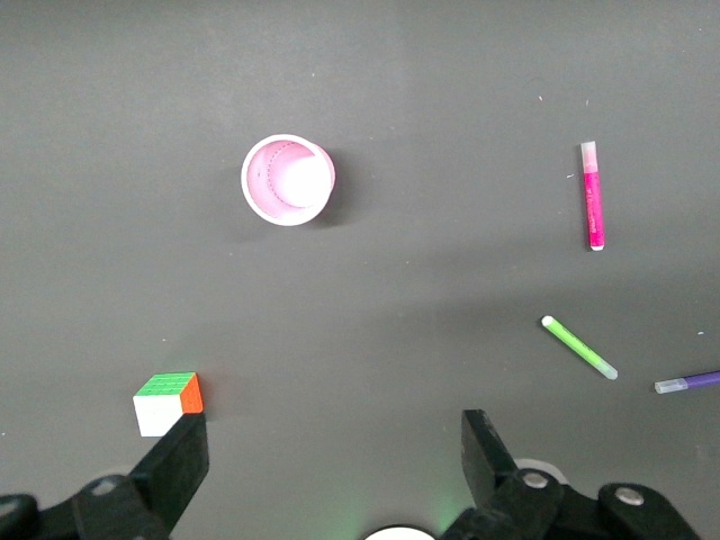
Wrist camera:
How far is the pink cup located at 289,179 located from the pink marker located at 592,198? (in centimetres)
36.4 centimeters

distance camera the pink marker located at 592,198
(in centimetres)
52.1 centimeters

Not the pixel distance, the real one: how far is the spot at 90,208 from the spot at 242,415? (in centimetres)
33.8 centimeters

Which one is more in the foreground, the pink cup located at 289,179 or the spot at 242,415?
The pink cup located at 289,179

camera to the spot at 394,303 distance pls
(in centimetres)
56.8 centimeters

